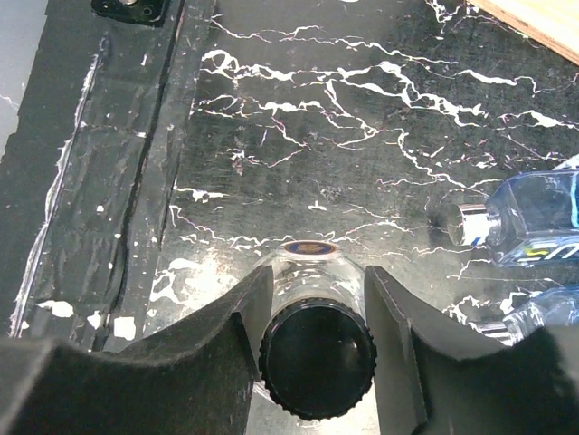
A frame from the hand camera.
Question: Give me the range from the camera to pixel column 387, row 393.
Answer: Maybe 9.5 centimeters.

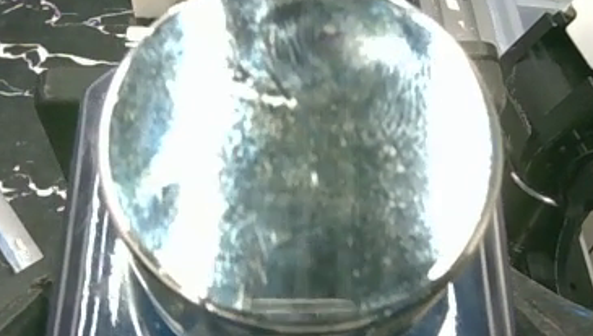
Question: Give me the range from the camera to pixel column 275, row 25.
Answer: Maybe 7.0 centimeters.

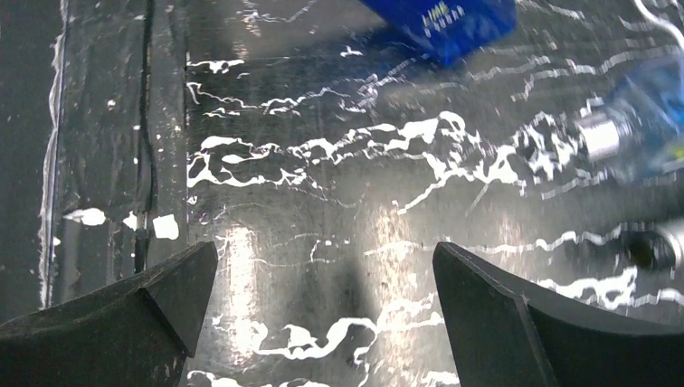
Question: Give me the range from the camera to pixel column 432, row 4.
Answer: Maybe 25.1 centimeters.

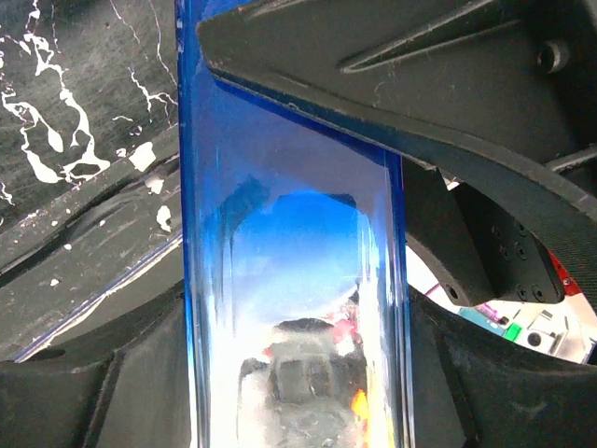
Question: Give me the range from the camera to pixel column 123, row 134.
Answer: Maybe 25.9 centimeters.

